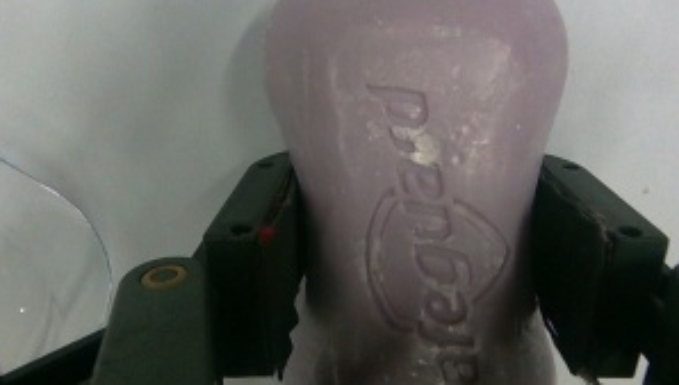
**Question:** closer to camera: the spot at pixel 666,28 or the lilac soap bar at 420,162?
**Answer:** the lilac soap bar at 420,162

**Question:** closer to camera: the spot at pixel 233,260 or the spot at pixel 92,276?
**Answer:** the spot at pixel 233,260

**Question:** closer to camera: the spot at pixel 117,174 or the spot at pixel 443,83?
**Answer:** the spot at pixel 443,83

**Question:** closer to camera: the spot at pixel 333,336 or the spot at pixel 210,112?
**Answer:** the spot at pixel 333,336

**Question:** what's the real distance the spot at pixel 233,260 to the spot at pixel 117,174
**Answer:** 53 mm

